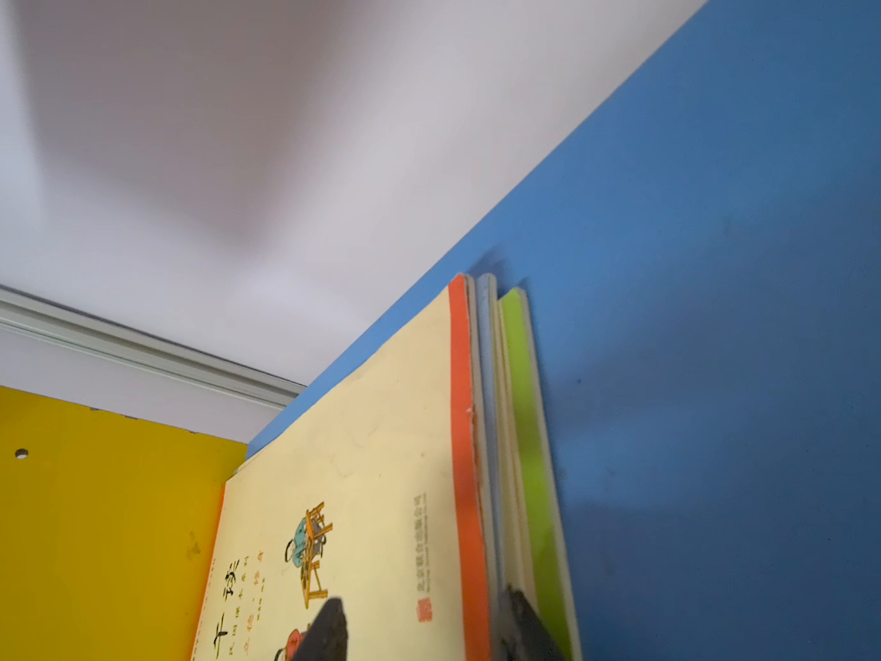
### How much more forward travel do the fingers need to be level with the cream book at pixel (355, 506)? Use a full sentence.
Along the tool axis, the cream book at pixel (355, 506) sits beyond the tool tip by 61 mm.

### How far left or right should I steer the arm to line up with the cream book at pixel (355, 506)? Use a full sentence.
With respect to the gripper tips, the lateral displacement of the cream book at pixel (355, 506) is 25 mm left.

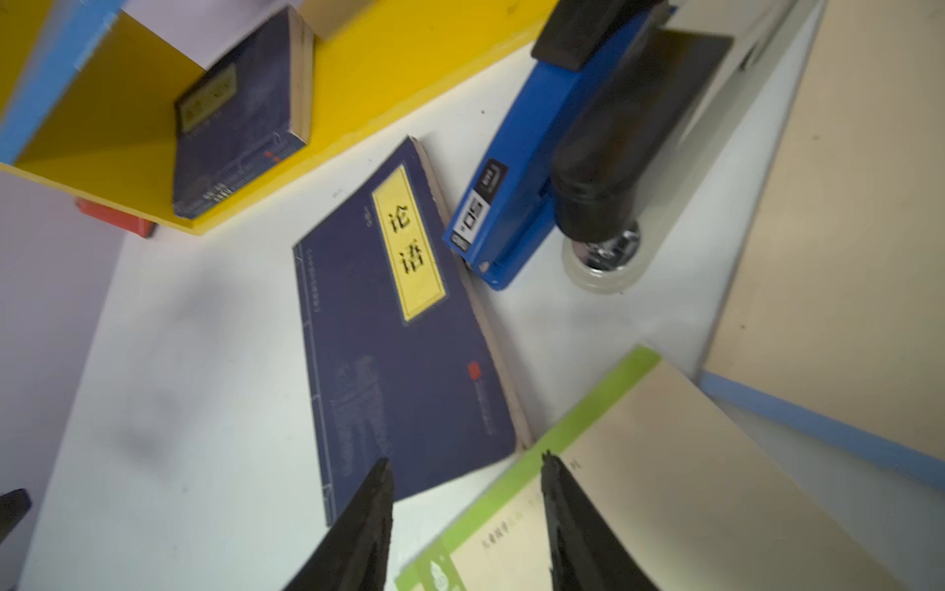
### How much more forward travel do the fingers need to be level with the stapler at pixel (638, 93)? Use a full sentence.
Along the tool axis, the stapler at pixel (638, 93) sits beyond the tool tip by 50 mm.

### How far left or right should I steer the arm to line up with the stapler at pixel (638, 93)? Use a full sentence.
With respect to the gripper tips, the lateral displacement of the stapler at pixel (638, 93) is 51 mm right.

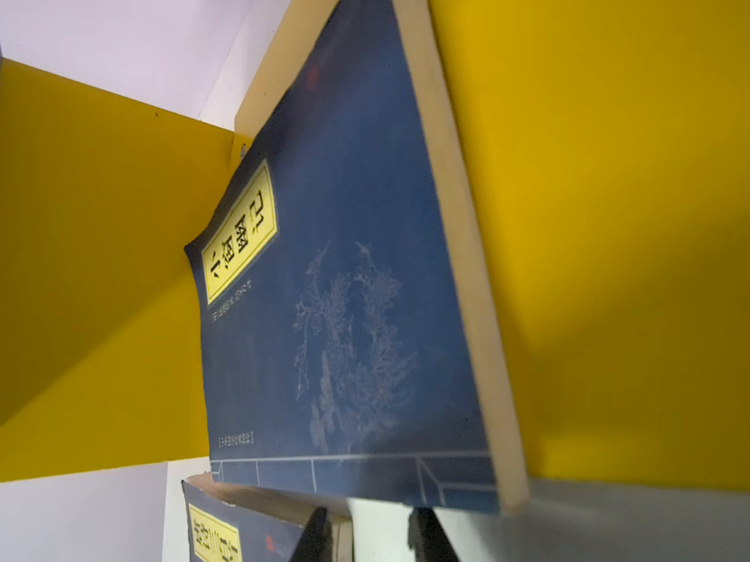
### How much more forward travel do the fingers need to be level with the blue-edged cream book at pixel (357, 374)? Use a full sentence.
Along the tool axis, the blue-edged cream book at pixel (357, 374) sits beyond the tool tip by 26 mm.

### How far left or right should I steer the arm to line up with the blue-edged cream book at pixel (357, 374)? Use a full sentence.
With respect to the gripper tips, the lateral displacement of the blue-edged cream book at pixel (357, 374) is 4 mm left.

